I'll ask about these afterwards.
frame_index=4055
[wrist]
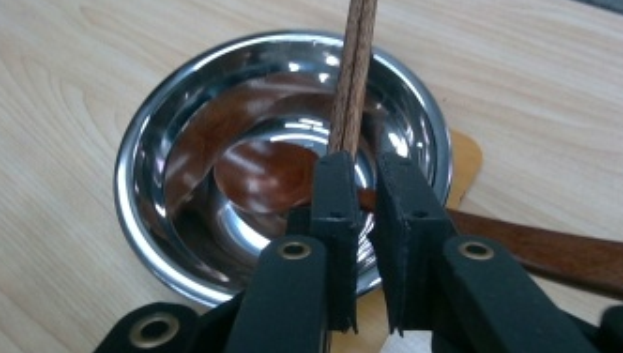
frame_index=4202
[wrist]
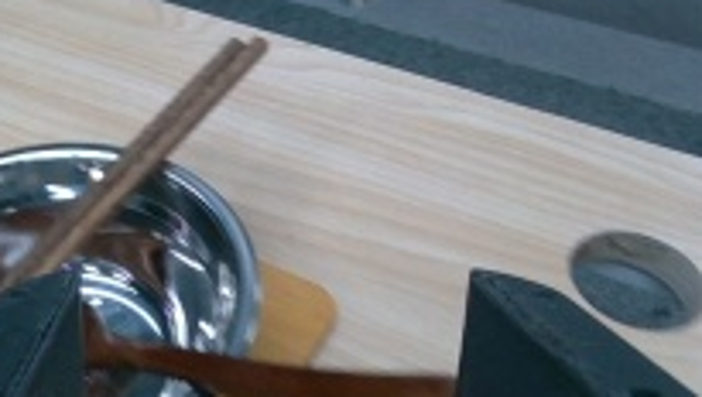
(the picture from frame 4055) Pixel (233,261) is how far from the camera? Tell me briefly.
Maybe 18.1 centimetres.
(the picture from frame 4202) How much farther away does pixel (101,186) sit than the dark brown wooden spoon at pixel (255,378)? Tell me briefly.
By about 5.0 centimetres.
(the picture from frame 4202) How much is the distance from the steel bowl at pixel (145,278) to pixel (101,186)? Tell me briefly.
Straight line: 3.9 centimetres.
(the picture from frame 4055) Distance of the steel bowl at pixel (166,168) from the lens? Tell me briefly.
Close to 18.0 centimetres.
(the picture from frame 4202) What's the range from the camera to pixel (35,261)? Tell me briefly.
Pixel (35,261) sits about 21.2 centimetres away.
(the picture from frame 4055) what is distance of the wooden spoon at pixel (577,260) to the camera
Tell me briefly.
Its depth is about 10.8 centimetres.
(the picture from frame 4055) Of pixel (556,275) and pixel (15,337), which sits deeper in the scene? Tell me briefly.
My answer is pixel (15,337).
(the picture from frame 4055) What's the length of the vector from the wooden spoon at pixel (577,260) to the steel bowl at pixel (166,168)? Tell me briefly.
It comes to 15.6 centimetres.
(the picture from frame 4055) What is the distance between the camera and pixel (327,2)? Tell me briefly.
Maybe 28.5 centimetres.
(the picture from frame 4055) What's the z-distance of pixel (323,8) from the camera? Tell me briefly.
I'd say 28.2 centimetres.
